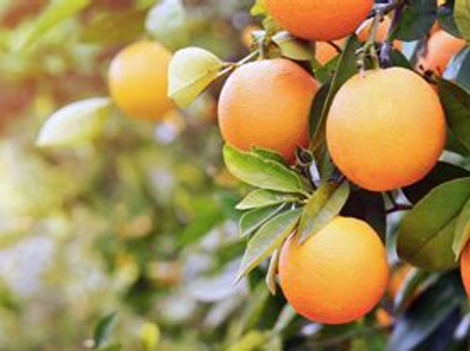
### The length of the green leaf at (330, 93) is what?
A) 159 mm
B) 77 mm
B

### 100 mm of clearance, enough for the orange at (386, 129)?
A) Yes
B) No
A

### how far away is the dark green leaf at (435, 225) from the camera in this shot
A) 1530 mm
B) 934 mm
B

